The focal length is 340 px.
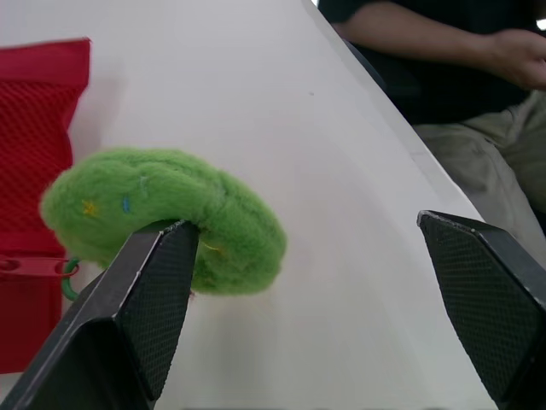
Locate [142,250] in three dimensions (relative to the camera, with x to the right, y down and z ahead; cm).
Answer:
(-2.9, 1.0, 7.1)

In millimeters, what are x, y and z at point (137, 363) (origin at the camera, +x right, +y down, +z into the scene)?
(-25, 29, 60)

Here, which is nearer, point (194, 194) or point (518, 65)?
point (194, 194)

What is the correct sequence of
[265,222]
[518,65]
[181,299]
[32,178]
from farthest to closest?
[518,65] → [32,178] → [265,222] → [181,299]

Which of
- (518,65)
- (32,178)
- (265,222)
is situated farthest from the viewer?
(518,65)

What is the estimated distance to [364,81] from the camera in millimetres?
282

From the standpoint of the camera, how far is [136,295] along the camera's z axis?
0.06 metres

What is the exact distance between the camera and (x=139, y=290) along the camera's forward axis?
6.2cm

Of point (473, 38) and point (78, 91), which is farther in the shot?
point (473, 38)

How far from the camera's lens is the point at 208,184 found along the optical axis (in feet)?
0.31

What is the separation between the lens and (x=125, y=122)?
0.20 meters

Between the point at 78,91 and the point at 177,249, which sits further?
the point at 78,91

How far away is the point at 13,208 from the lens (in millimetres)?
148

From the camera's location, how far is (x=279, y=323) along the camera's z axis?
0.449 ft

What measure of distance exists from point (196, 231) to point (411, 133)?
0.20 meters

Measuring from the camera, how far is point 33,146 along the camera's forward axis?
16.9cm

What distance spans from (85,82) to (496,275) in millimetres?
218

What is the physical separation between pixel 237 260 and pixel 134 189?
0.04m

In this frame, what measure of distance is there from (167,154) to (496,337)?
9.2cm

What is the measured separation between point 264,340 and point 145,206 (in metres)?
0.07

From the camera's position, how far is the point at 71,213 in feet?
0.33

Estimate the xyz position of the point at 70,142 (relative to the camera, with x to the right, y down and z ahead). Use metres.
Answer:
(-0.112, -0.034, 0.179)

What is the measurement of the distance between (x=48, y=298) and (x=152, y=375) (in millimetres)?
89
